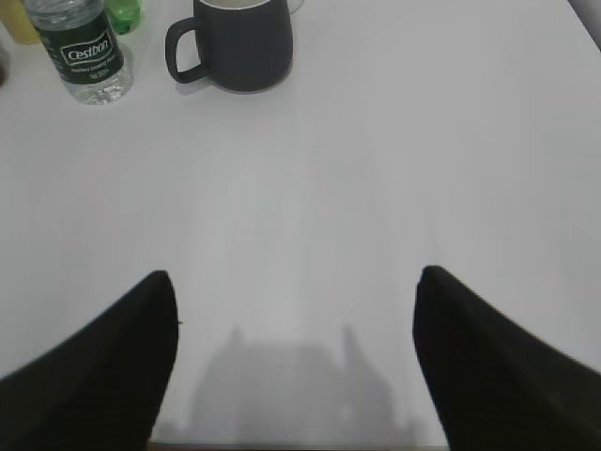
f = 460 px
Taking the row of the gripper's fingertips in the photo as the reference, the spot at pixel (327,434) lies below it.
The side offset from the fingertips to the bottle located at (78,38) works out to 168mm left.
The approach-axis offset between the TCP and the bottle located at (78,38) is 294mm.
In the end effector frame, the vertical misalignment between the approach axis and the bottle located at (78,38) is 44mm up.
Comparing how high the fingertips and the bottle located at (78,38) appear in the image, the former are lower.
